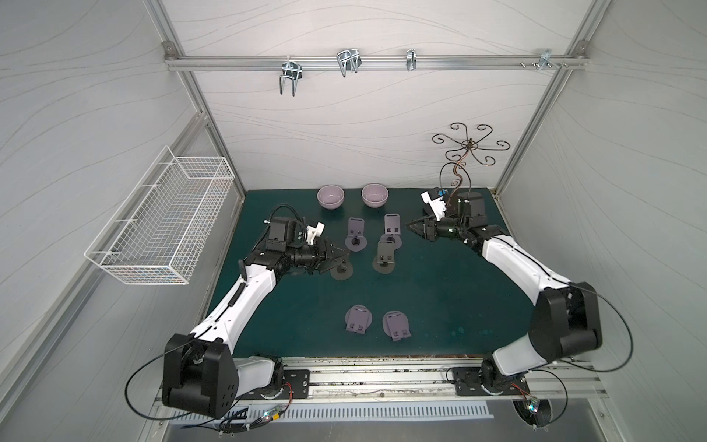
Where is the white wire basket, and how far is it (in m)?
(163, 233), 0.697 m
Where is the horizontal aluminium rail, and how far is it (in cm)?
(169, 60), 77.9 cm
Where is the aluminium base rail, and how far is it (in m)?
(335, 381), 0.764 m
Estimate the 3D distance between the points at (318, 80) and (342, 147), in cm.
28.6
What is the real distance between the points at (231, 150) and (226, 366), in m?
0.902
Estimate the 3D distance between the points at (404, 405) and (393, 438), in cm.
7.6
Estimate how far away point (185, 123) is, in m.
0.881
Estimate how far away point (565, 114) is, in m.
0.880
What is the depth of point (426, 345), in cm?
82.4
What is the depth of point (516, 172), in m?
1.152
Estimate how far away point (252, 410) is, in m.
0.716
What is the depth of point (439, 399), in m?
0.733
